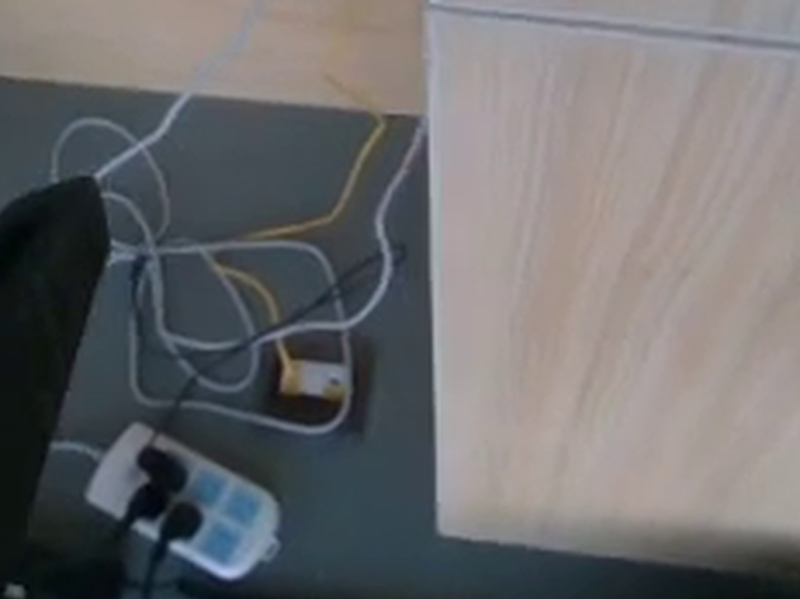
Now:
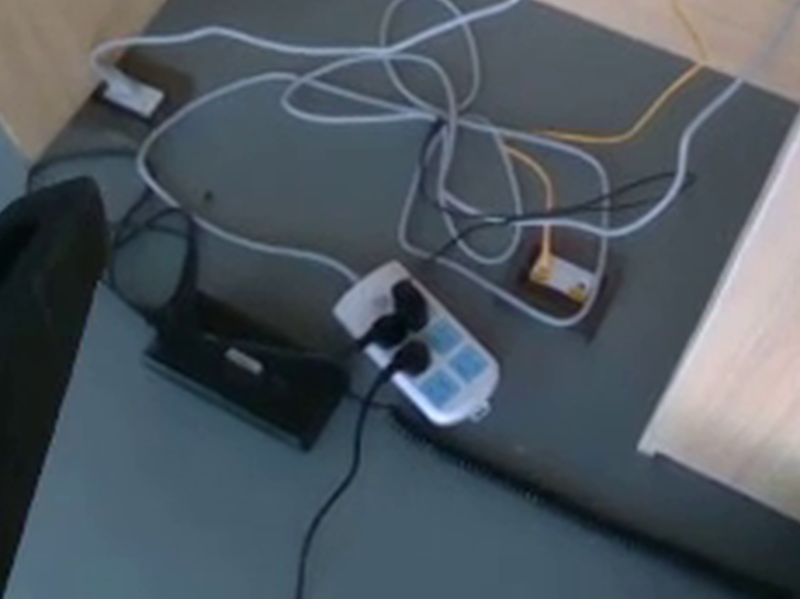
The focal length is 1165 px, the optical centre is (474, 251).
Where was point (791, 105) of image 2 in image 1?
hidden
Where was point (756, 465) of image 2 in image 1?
[552, 523]
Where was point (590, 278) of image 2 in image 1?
[341, 371]
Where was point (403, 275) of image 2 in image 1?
[148, 436]
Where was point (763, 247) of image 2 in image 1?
[456, 370]
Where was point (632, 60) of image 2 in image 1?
[317, 132]
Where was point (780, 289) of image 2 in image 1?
[492, 396]
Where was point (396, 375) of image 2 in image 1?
[172, 544]
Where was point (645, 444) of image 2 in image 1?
[443, 528]
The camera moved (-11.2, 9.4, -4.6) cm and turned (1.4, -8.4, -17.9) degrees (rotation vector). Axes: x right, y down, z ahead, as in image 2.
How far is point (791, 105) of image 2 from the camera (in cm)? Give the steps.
In image 1: hidden, so can't triangulate
Depth ≈ 124.4 cm
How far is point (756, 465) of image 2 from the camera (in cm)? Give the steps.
In image 1: (552, 523)
Lens distortion: small
With the camera's turn undone = (552, 523) rotated by (-1.4, 8.4, 17.9) degrees = (630, 595)
Disparity in y = 595 - 465 = 130 px
Pixels from centre = 595 - 251 = 344 px
Depth = (focal length × move down - pixels from centre × move ahead) / disparity = (1165 × 9.4 - 344 × (-4.6)) / 130 = (10951 - (-1582.4)) / 130 = 12533.4 / 130 = 96.4 cm
